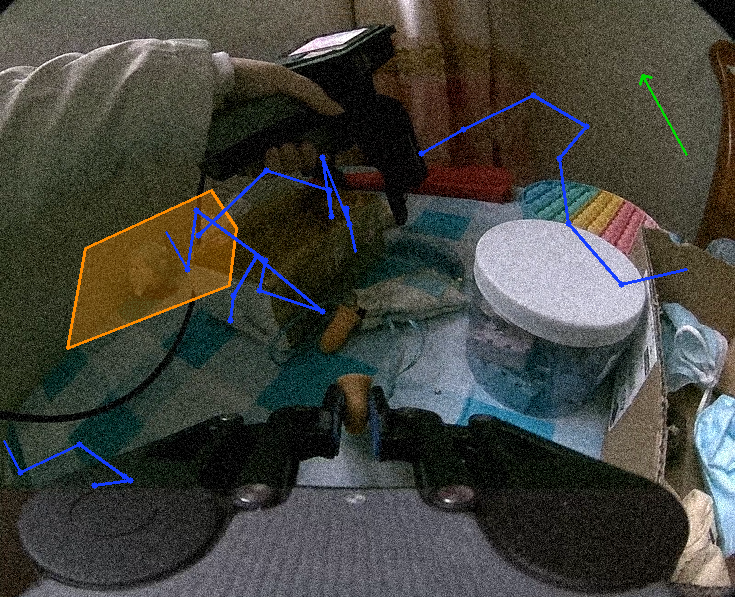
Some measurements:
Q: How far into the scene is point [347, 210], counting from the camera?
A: 0.242 metres
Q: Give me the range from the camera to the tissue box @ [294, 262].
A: 0.200 metres
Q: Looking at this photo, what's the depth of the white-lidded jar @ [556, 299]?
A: 0.134 metres
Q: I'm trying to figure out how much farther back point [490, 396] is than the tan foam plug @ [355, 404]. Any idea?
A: 0.058 metres
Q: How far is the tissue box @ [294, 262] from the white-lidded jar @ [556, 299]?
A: 0.144 metres
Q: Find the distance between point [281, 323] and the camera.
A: 0.205 metres
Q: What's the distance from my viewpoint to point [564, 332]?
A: 0.126 metres
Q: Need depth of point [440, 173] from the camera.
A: 0.404 metres
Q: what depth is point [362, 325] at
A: 0.227 metres
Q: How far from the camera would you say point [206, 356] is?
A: 0.229 metres
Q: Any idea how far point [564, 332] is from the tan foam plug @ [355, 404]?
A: 0.092 metres
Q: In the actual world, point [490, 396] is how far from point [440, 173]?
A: 0.320 metres
